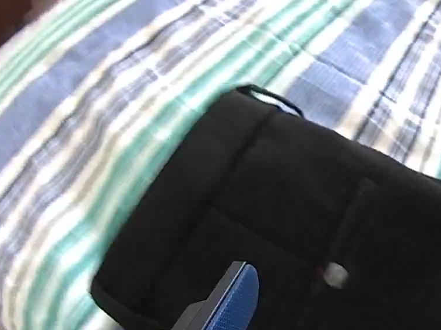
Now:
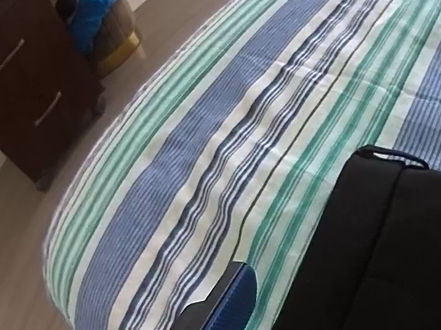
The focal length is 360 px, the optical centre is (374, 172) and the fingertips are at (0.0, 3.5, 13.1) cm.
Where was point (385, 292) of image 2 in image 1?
[226, 229]
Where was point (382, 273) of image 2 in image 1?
[228, 208]
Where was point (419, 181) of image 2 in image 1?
[288, 126]
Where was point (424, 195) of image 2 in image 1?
[291, 141]
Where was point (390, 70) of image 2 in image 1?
[297, 29]
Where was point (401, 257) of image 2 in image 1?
[251, 196]
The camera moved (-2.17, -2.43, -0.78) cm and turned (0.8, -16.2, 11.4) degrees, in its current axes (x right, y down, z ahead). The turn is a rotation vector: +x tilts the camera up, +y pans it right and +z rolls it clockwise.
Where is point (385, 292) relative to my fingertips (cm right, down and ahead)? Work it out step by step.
In image 1: (226, 229)
Lens distortion: large, but it mostly cancels out here
Corrected for the turn = (226, 229) rotated by (-0.8, 16.2, -11.4) degrees = (348, 247)
Parallax in y = 247 - 292 = -45 px
Pixels from centre = 247 - 172 = 75 px
Depth = (focal length × move down - pixels from centre × move ahead) / parallax = (360 × (-2.43) - 75 × (-0.78)) / (-45) = (-874.8 - (-58.5)) / (-45) = -816.3 / (-45) = 18.1 cm
Right of the camera ≈ 0.6 cm
Down from the camera ≈ 6.3 cm
Offset = (right, down, depth) - fingertips = (0.6, 6.3, 18.1) - (0.0, 3.5, 13.1) = (0.6, 2.8, 5.0) cm
If I closed now, would that point be between the fingertips? no
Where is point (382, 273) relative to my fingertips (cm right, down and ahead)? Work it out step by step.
In image 1: (228, 208)
Lens distortion: large, but it mostly cancels out here
Corrected for the turn = (228, 208) rotated by (-0.8, 16.2, -11.4) degrees = (346, 227)
Parallax in y = 227 - 273 = -46 px
Pixels from centre = 227 - 172 = 55 px
Depth = (focal length × move down - pixels from centre × move ahead) / parallax = (360 × (-2.43) - 55 × (-0.78)) / (-46) = (-874.8 - (-42.9)) / (-46) = -831.9 / (-46) = 18.1 cm
Right of the camera = (x - centre x) × depth / focal length = (382 - 374) × 18.1 / 360 = 0.4 cm
Down from the camera = (y - centre y) × depth / focal length = (273 - 172) × 18.1 / 360 = 5.1 cm
Offset = (right, down, depth) - fingertips = (0.4, 5.1, 18.1) - (0.0, 3.5, 13.1) = (0.4, 1.6, 5.0) cm
If I closed now, would that point be between the fingertips? no
